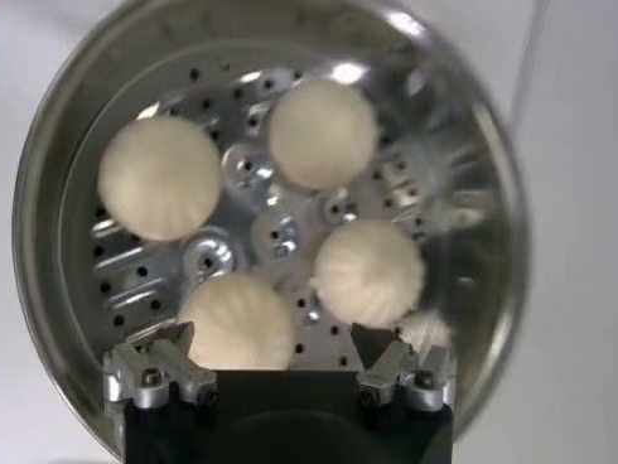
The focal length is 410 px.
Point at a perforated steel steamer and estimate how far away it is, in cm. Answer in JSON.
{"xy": [201, 59], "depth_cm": 28.8}
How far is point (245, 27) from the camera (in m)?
0.281
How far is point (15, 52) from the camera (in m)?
0.398
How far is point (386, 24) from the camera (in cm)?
25.8
